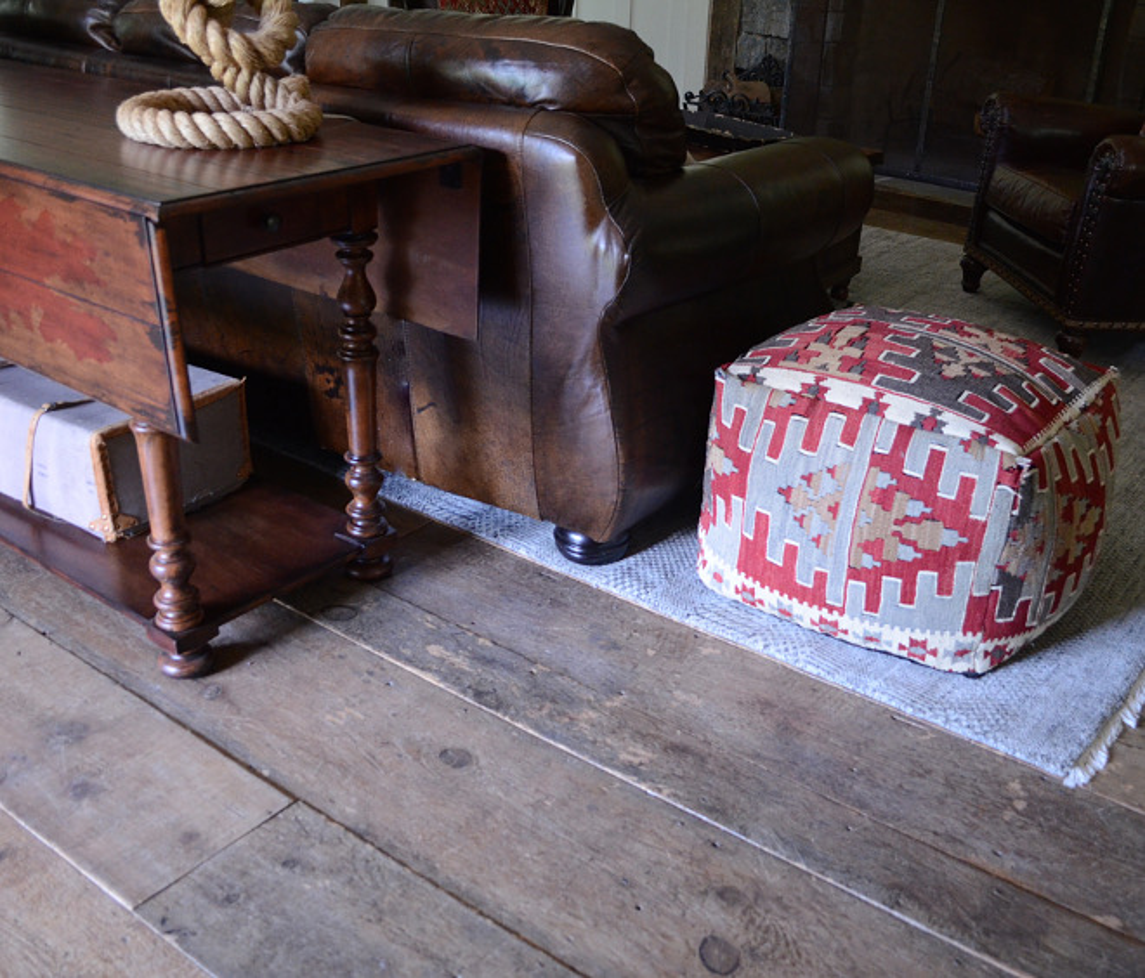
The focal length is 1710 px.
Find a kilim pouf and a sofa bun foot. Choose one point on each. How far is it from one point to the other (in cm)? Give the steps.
Kilim pouf: pixel (908, 484), depth ≈ 222.7 cm
Sofa bun foot: pixel (590, 547), depth ≈ 252.1 cm
Difference across the image ≈ 42.1 cm
Depth difference = 252.1 - 222.7 = 29.4 cm
Straight-line distance = √(difference across the image² + depth difference²) = √(42.1² + 29.4²) = 51.3 cm
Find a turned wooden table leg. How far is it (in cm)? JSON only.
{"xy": [361, 410], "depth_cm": 241.6}
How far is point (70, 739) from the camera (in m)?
2.13
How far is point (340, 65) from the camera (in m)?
2.49
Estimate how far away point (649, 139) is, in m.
2.34
